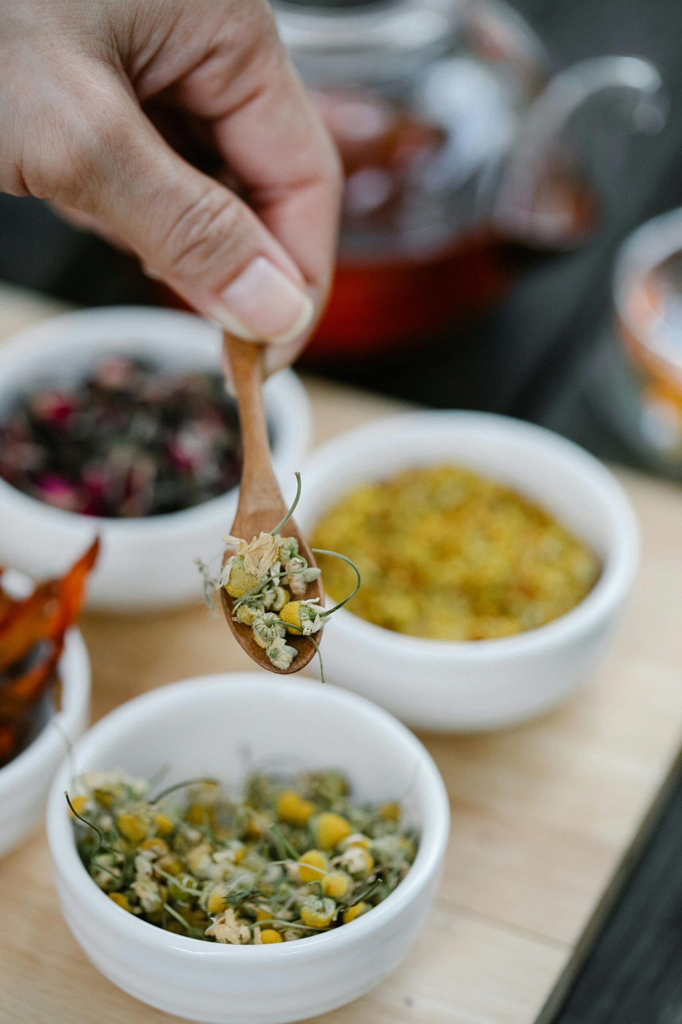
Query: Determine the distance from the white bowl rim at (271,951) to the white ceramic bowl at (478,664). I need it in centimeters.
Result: about 10.3 cm
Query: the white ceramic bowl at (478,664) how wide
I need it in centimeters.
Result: about 9.1 cm
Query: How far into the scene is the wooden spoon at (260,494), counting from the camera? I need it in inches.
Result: about 15.7 in
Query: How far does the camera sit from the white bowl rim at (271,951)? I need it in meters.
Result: about 0.370 m
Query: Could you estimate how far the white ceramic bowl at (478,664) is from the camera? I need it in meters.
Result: about 0.439 m
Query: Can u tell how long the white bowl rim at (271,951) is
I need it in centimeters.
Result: about 9.4 cm
